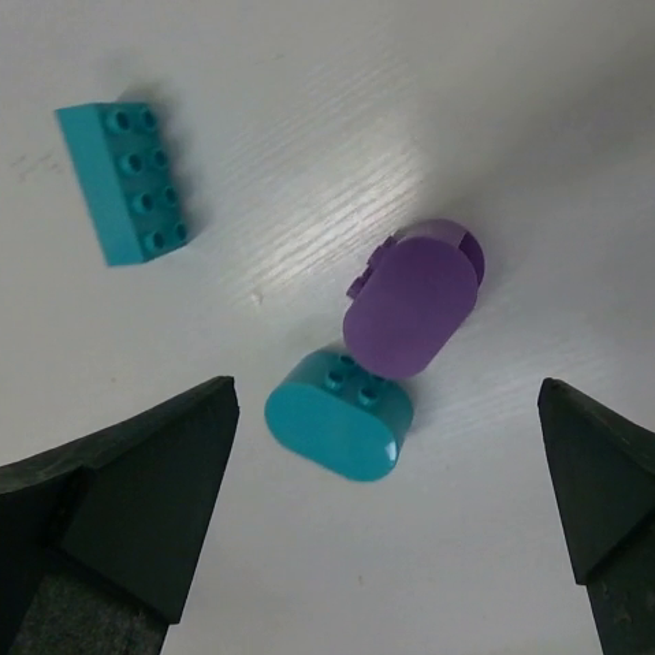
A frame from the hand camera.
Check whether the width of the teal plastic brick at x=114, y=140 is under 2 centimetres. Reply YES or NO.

NO

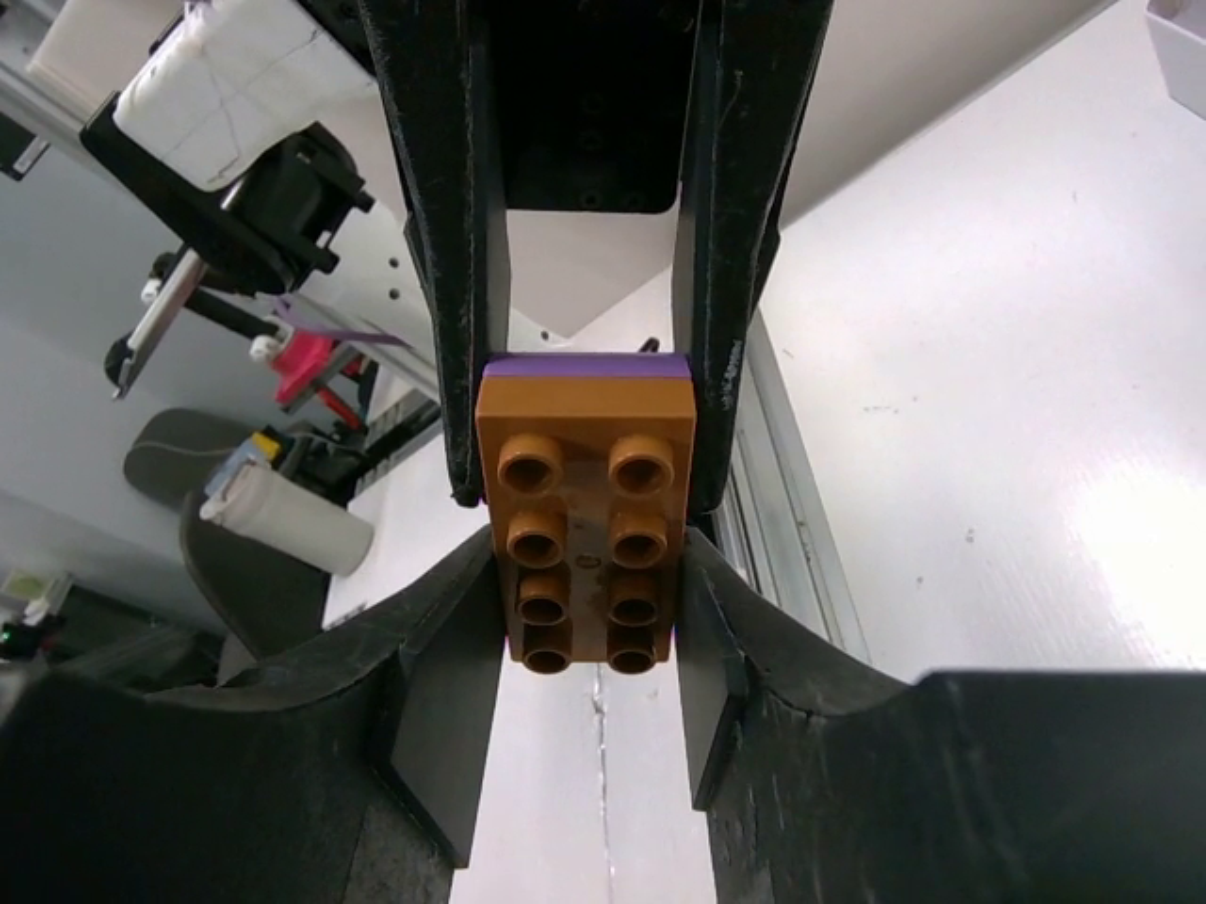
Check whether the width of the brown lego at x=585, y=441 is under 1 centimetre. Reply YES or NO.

NO

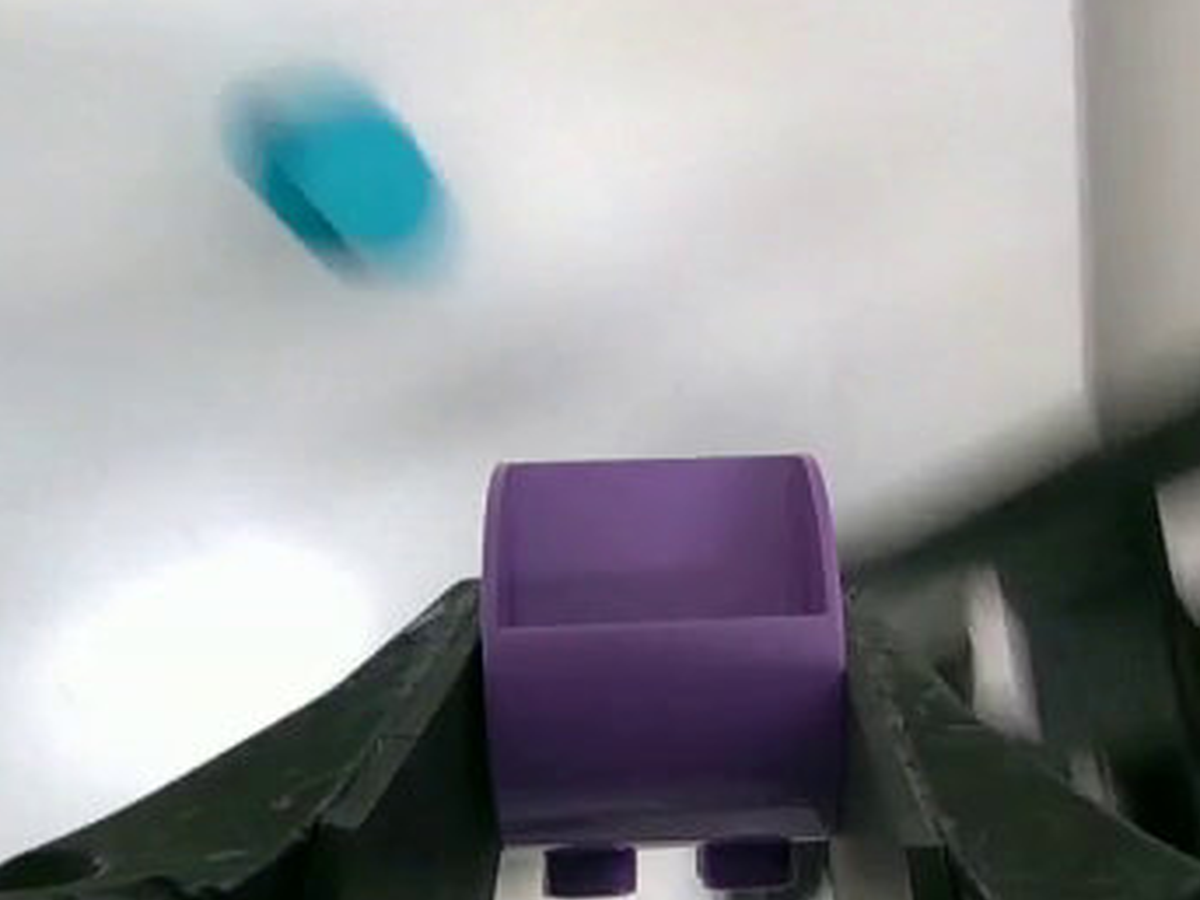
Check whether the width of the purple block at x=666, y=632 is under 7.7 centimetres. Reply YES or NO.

YES

